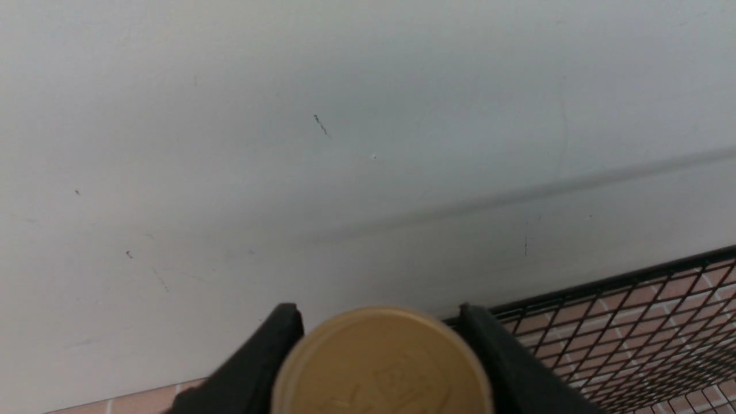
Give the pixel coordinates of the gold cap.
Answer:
(382,363)

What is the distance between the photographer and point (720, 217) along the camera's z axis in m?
0.41

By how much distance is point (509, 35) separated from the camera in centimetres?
20.6

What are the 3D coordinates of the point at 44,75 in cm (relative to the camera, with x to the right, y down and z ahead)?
(-10.7, -4.5, 17.1)

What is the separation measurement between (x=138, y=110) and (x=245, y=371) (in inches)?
5.49

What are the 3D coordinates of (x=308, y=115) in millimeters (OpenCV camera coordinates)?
(-25, -40, 213)

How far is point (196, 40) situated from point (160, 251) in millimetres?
124

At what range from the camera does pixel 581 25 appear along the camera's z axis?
0.21 meters

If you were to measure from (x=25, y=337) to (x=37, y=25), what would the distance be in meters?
0.20

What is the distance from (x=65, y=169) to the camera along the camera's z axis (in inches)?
8.05

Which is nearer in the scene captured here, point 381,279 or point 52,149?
point 52,149

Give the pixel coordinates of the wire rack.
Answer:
[633,322]

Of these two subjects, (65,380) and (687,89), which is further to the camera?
(65,380)

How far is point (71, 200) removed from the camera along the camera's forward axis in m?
0.22

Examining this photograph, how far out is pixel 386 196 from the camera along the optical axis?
10.68 inches

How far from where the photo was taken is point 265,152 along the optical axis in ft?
0.73

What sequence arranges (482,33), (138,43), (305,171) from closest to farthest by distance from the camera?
(138,43), (482,33), (305,171)

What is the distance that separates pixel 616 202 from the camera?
1.103 ft

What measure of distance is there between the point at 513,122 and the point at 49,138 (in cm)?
19.5
